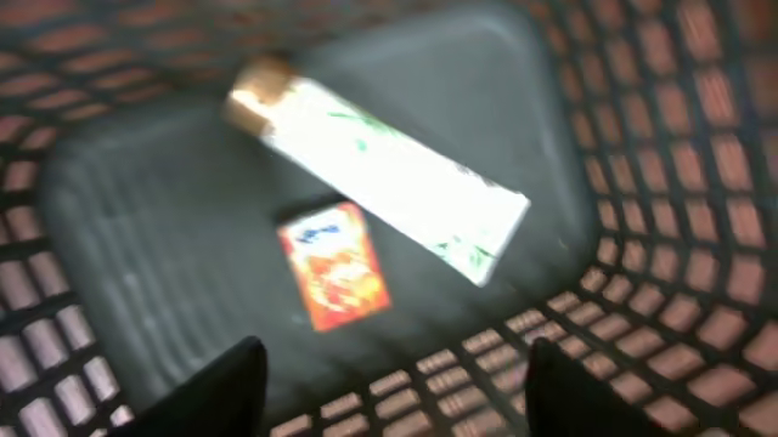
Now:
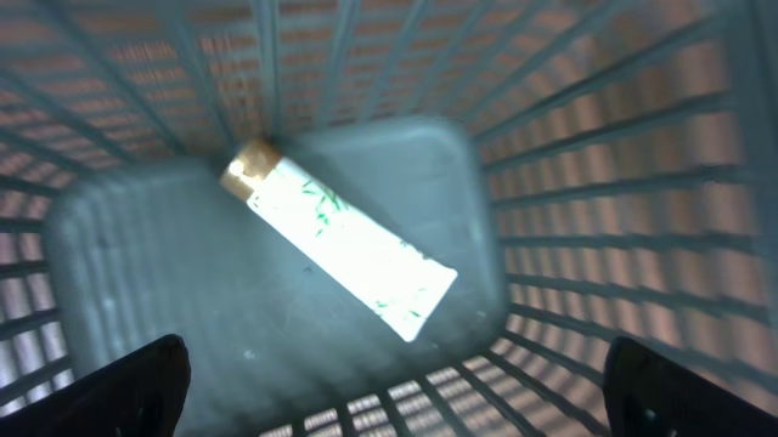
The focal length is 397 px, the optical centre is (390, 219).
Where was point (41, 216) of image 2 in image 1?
[31, 186]
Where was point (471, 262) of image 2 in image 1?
[545, 183]
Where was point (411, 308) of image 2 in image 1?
[479, 246]
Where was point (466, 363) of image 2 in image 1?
[552, 303]
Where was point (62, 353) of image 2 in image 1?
[89, 340]
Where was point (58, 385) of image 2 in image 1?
[92, 377]
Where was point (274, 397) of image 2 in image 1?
[332, 363]
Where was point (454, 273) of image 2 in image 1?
[524, 199]
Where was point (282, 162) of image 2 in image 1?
[300, 82]
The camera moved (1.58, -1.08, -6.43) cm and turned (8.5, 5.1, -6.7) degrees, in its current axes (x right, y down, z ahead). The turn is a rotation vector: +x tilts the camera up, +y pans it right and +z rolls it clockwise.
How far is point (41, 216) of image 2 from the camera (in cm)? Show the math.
Same point in image 1: (31, 186)
Lens distortion: small
With the camera's turn undone = (31, 186) rotated by (-8.5, -5.1, 6.7) degrees = (-31, 197)
Disparity in x = -31 - 41 = -72 px
Pixels from centre = -31 - 390 = -421 px
Depth = (focal length * move right - pixels from centre * move ahead) / disparity = (397 * 1.58 - (-421) * (-6.43)) / (-72) = (627.26 - 2707.03) / (-72) = -2079.77 / (-72) = 28.9 cm
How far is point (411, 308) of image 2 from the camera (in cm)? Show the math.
Same point in image 1: (479, 246)
Lens distortion: small
With the camera's turn undone = (479, 246) rotated by (-8.5, -5.1, 6.7) degrees = (437, 314)
Disparity in x = 437 - 411 = 26 px
Pixels from centre = 437 - 390 = 47 px
Depth = (focal length * move right - pixels from centre * move ahead) / disparity = (397 * 1.58 - 47 * (-6.43)) / 26 = (627.26 - (-302.21)) / 26 = 929.47 / 26 = 35.7 cm
